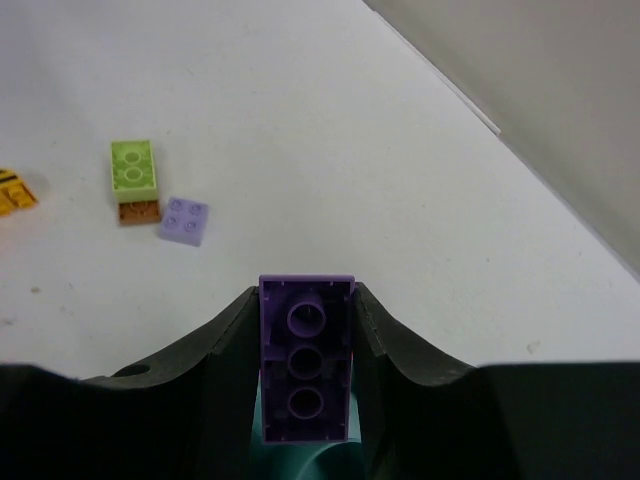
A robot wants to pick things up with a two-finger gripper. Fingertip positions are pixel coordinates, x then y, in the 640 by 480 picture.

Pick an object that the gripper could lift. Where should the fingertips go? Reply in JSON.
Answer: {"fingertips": [[175, 259], [194, 192]]}

